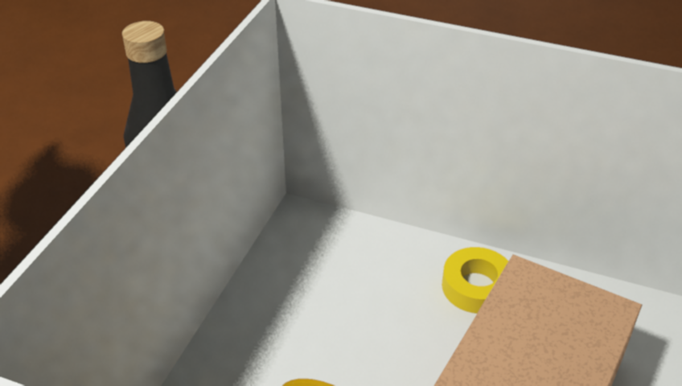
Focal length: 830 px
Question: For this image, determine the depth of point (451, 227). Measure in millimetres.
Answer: 772 mm

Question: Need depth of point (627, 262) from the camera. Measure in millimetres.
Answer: 722 mm

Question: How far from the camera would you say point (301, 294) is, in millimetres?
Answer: 724 mm

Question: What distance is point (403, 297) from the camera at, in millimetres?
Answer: 722 mm

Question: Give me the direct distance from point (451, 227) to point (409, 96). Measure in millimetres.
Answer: 145 mm

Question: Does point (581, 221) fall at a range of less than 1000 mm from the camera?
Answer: Yes

